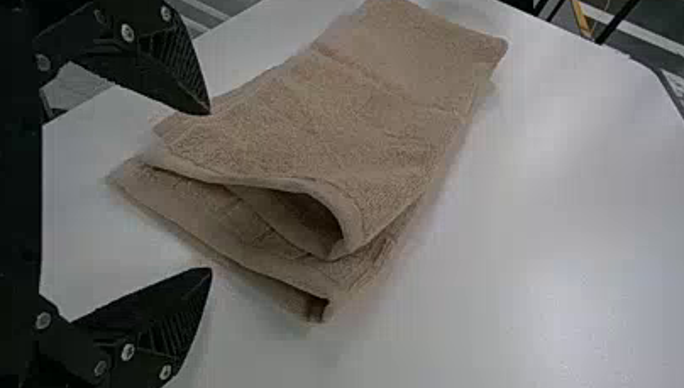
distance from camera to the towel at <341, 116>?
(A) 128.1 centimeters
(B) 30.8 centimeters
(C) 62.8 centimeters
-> B
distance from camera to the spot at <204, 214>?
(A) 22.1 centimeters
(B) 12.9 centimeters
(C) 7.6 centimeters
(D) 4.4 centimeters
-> A
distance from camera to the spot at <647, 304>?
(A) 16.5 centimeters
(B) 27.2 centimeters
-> B
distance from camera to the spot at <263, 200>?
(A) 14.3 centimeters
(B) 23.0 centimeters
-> B
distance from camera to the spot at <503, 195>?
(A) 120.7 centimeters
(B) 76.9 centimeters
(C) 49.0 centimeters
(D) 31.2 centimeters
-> D
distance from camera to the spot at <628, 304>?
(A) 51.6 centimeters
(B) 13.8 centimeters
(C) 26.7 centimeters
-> C
